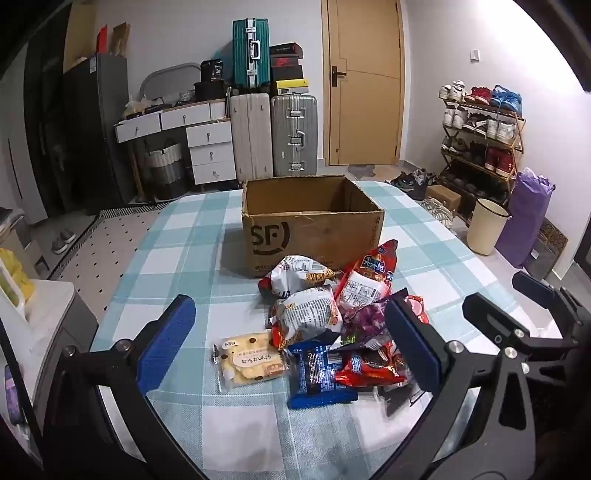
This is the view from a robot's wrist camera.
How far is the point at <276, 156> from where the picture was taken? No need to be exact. I'd estimate 1.9 m.
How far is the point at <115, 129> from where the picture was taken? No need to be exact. I'd estimate 1.4 m.
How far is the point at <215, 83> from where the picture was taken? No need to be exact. I'd estimate 1.5 m.
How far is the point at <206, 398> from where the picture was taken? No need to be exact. I'd estimate 0.2 m.
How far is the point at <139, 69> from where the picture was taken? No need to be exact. I'd estimate 1.5 m.
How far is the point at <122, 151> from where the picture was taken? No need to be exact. I'd estimate 1.6 m.
